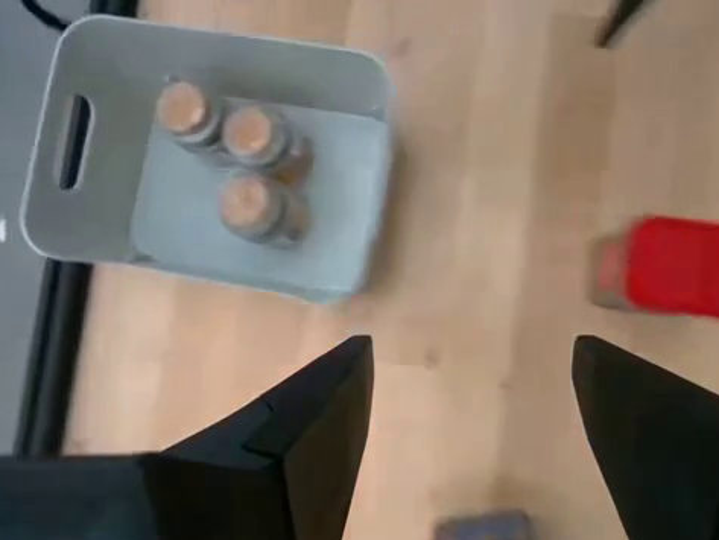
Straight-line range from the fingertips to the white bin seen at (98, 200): three hundred five millimetres.
